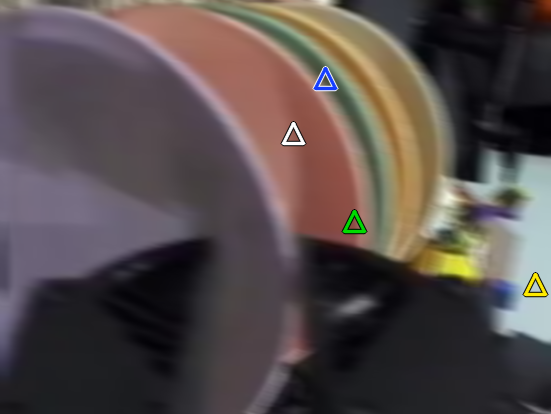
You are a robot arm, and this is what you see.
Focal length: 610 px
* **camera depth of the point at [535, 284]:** 421.3 cm.
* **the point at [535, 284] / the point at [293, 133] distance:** 436.1 cm.
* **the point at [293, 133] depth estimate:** 26.0 cm.
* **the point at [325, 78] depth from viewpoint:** 25.1 cm.
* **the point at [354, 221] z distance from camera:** 24.8 cm.
